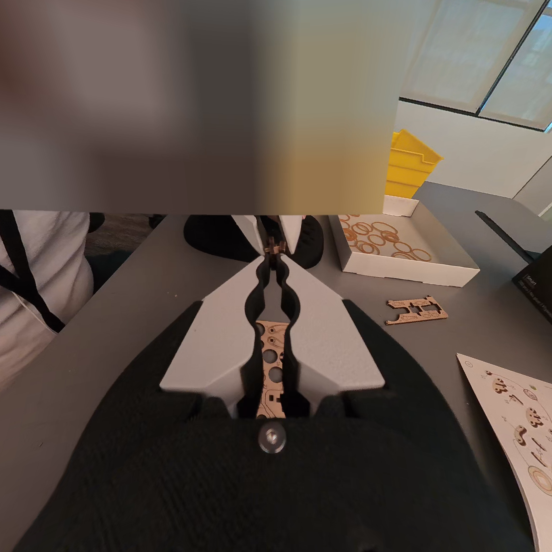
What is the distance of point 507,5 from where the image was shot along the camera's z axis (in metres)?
1.832

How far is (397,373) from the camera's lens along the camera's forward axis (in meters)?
0.067

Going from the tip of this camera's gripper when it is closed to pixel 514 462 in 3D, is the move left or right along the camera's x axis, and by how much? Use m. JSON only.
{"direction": "right", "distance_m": 0.164}

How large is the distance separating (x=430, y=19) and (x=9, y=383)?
3196mm

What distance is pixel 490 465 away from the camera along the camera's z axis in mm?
167

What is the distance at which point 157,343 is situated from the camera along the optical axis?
0.077 meters

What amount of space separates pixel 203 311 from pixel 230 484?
0.185ft

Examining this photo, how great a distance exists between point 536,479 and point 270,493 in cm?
22.3

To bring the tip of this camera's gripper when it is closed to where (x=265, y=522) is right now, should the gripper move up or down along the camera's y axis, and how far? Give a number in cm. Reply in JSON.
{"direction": "down", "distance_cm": 5.5}

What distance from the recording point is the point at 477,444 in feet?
0.578

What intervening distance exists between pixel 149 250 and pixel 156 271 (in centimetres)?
3.7

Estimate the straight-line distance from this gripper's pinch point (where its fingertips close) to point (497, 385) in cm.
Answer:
23.8

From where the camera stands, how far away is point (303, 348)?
0.246 ft

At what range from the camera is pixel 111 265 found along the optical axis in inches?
15.54

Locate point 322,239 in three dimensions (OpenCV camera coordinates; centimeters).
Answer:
(6.4, -5.1, 31.9)

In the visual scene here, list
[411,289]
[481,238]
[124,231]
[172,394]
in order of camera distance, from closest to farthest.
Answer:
[172,394] < [411,289] < [481,238] < [124,231]

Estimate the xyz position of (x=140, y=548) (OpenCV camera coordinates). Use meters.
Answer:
(-0.022, 0.043, 0.037)

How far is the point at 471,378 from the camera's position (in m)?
0.211

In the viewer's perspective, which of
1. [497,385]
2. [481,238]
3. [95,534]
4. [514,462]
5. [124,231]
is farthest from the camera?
[124,231]

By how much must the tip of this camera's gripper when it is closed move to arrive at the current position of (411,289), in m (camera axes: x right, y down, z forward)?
(0.174, 0.030, 0.140)

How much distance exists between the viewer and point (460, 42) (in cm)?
198.8

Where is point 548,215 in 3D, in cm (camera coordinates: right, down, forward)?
(288.6, -63.7, 245.1)

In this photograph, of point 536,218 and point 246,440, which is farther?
point 536,218

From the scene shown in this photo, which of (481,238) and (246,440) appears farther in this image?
(481,238)

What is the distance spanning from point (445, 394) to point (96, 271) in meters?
0.492

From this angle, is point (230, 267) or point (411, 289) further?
point (411, 289)

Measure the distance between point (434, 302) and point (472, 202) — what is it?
0.440 metres
